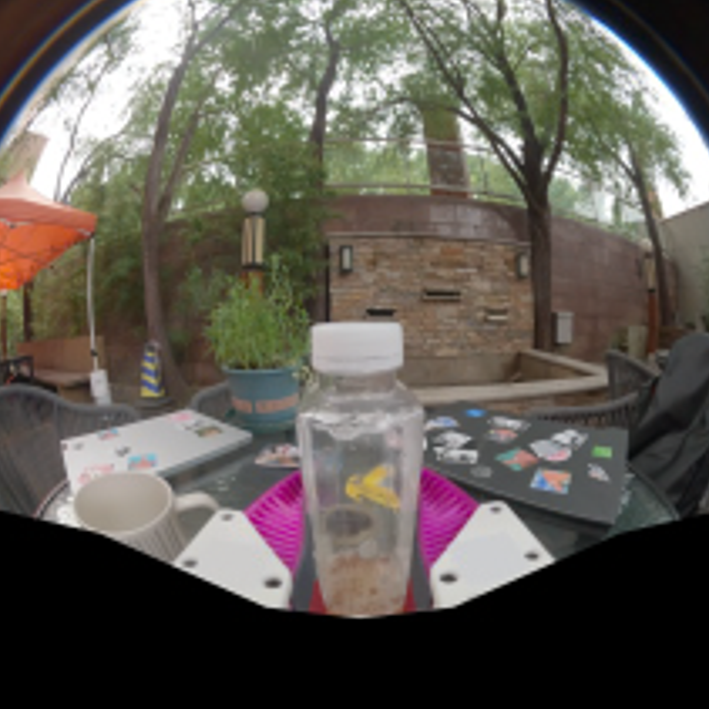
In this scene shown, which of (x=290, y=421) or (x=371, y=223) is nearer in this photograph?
(x=290, y=421)

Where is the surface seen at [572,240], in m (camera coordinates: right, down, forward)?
(3.218, -1.683, 3.169)

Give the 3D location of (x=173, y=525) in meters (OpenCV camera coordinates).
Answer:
(-0.116, 0.109, 0.134)

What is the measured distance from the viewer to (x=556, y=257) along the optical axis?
10.576 ft

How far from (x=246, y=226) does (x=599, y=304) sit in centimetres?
490.2

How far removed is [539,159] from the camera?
8.640ft

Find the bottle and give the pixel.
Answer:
(361, 465)

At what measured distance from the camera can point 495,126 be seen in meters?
2.696

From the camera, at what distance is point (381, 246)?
316.0cm

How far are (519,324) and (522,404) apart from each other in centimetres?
217.7

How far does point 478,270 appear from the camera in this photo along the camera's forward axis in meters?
3.198

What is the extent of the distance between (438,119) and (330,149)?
1.596 meters

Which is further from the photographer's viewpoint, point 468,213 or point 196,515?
point 468,213

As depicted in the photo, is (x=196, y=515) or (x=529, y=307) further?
(x=529, y=307)

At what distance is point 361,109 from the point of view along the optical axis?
2.917m

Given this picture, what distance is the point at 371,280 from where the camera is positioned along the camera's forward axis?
3.205 metres

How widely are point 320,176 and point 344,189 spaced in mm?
642

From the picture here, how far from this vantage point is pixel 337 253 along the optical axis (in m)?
3.158
